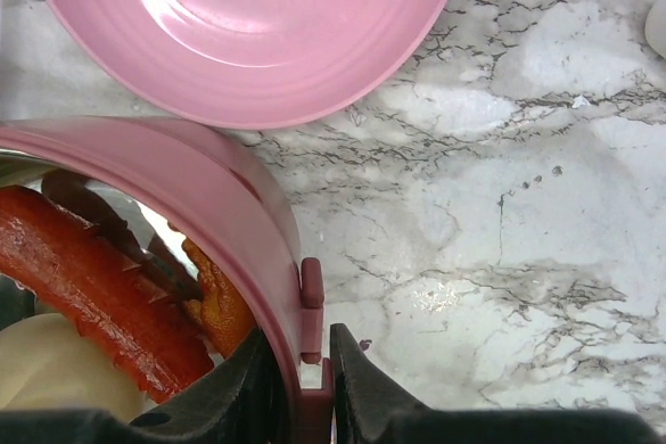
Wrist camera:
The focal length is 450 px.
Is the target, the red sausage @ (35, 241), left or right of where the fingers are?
left

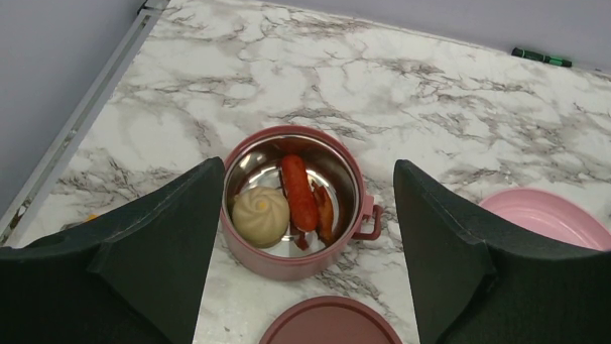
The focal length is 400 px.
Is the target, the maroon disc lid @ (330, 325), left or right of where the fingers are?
right

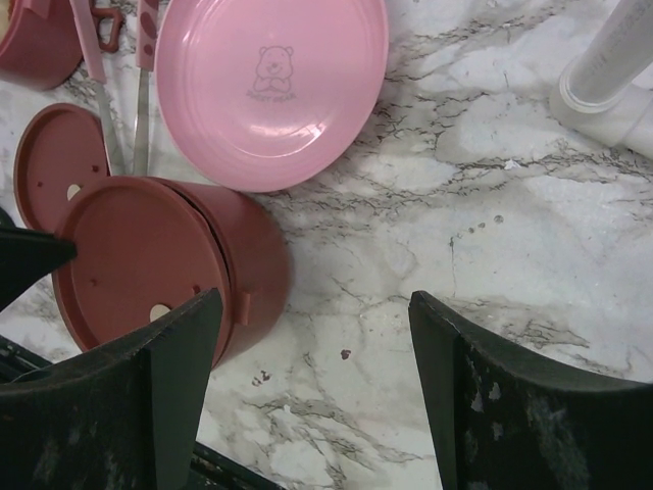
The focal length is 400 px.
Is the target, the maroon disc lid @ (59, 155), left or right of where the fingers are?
left

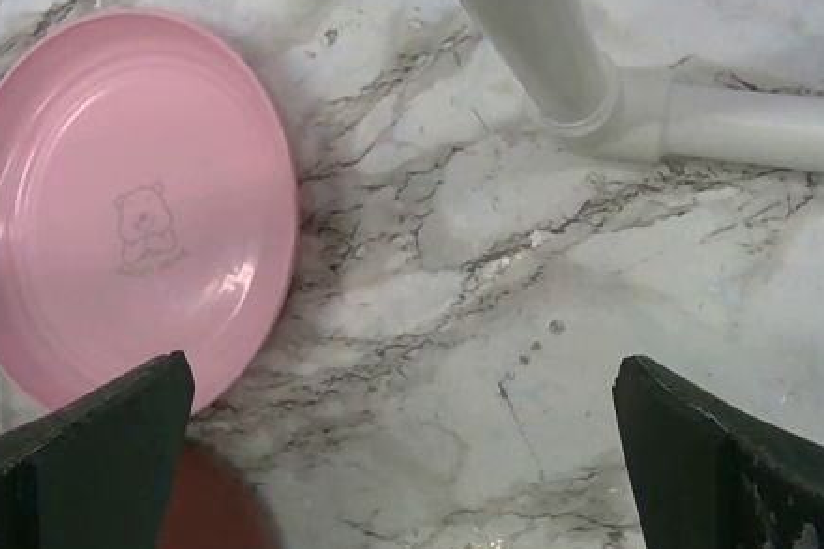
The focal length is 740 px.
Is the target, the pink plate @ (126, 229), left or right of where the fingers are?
left

